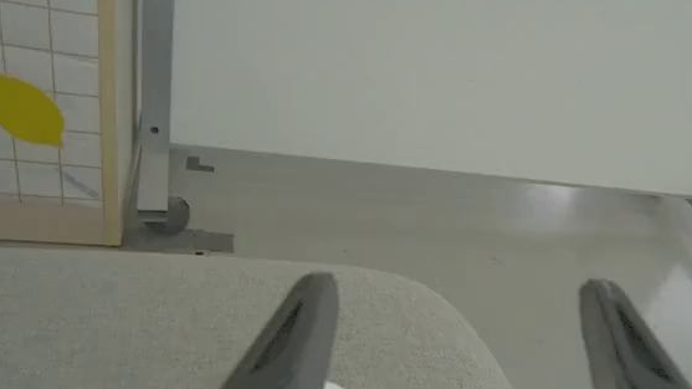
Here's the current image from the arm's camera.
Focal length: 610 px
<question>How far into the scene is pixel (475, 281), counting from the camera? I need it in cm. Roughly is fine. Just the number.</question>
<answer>104</answer>
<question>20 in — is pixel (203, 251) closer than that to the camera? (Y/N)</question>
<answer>N</answer>
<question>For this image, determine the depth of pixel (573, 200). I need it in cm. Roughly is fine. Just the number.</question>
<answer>136</answer>
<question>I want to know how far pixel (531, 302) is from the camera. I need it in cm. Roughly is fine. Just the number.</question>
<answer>101</answer>
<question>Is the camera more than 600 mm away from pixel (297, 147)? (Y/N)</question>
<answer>Y</answer>
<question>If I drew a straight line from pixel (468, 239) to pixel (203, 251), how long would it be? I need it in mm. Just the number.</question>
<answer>487</answer>
